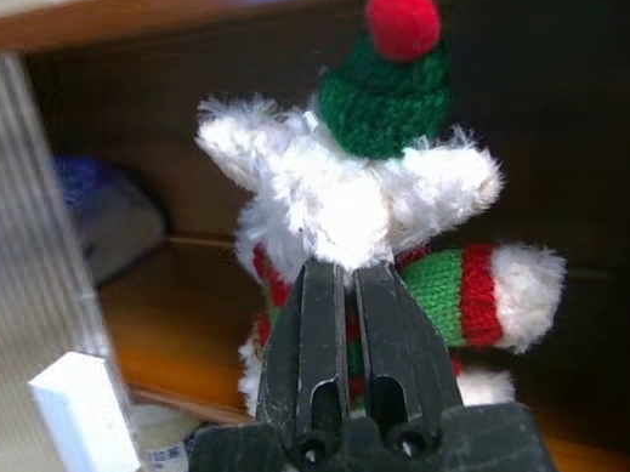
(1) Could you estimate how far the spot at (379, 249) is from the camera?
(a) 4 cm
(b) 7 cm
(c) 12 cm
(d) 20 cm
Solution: c
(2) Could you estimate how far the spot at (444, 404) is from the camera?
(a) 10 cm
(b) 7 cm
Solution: b
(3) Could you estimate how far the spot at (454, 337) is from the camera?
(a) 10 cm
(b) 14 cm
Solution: b
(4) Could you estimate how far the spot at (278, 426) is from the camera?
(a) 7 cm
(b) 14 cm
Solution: a
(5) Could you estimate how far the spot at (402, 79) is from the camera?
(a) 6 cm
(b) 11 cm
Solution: b
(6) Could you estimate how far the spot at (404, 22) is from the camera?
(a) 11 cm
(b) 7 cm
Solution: a
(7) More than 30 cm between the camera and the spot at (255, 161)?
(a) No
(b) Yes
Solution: a
